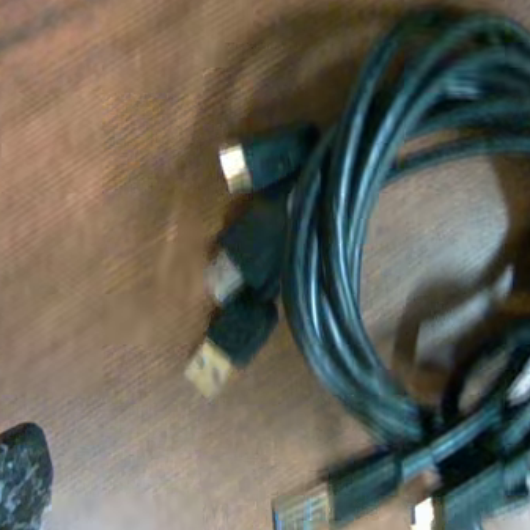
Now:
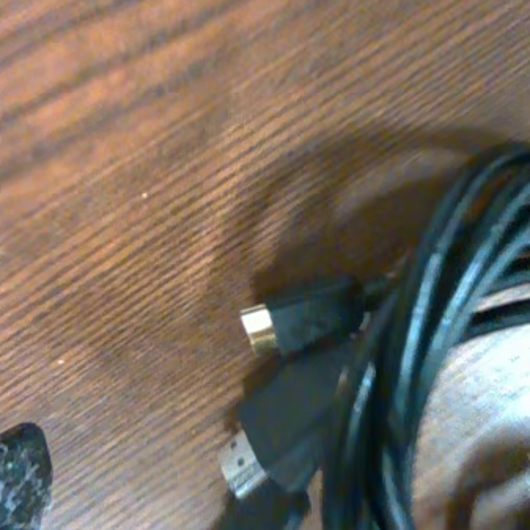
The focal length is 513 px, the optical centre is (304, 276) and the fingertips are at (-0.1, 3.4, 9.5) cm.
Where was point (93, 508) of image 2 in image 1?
[97, 322]
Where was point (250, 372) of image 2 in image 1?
[228, 210]
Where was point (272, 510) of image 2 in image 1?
[248, 315]
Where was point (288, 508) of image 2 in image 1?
[260, 316]
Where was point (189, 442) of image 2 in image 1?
[179, 267]
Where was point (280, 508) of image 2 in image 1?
[254, 314]
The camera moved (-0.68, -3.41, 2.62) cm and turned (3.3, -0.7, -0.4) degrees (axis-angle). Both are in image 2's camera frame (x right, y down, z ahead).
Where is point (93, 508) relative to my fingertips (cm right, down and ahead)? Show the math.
Same point in image 1: (97, 322)
Lens distortion: small
With the camera's turn undone = (97, 322) rotated by (-3.3, 0.7, 0.4) degrees = (102, 350)
Parallax in y = 350 − 508 = -158 px
Pixels from centre = 350 − 276 = 74 px
Depth = (focal length × move down − pixels from centre × move ahead) ÷ parallax = (513 × (-3.41) − 74 × 2.62) ÷ (-158) = (-1749.33 − 193.88) ÷ (-158) = -1943.21 ÷ (-158) = 12.3 cm
Right of the camera = (x − centre x) × depth ÷ focal length = (93 − 304) × 12.3 ÷ 513 = -5.1 cm
Down from the camera = (y − centre y) × depth ÷ focal length = (508 − 276) × 12.3 ÷ 513 = 5.6 cm
From the fingertips = (right, down, depth) − fingertips = (-5.1, 5.6, 12.3) − (-0.1, 3.4, 9.5) = (-5.0, 2.2, 2.8) cm
Between the fingers? no
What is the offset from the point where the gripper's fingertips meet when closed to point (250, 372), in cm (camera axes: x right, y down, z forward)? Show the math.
Same point in image 1: (228, 210)
Lens distortion: small
With the camera's turn undone = (228, 210) rotated by (-3.3, 0.7, 0.4) degrees = (235, 239)
Parallax in y = 239 − 372 = -133 px
Pixels from centre = 239 − 276 = -37 px
Depth = (focal length × move down − pixels from centre × move ahead) ÷ parallax = (513 × (-3.41) − (-37) × 2.62) ÷ (-133) = (-1749.33 − (-96.94)) ÷ (-133) = -1652.39 ÷ (-133) = 12.4 cm
Right of the camera = (x − centre x) × depth ÷ focal length = (250 − 304) × 12.4 ÷ 513 = -1.3 cm
Down from the camera = (y − centre y) × depth ÷ focal length = (372 − 276) × 12.4 ÷ 513 = 2.3 cm
From the fingertips = (right, down, depth) − fingertips = (-1.3, 2.3, 12.4) − (-0.1, 3.4, 9.5) = (-1.2, -1.1, 2.9) cm
Between the fingers? no
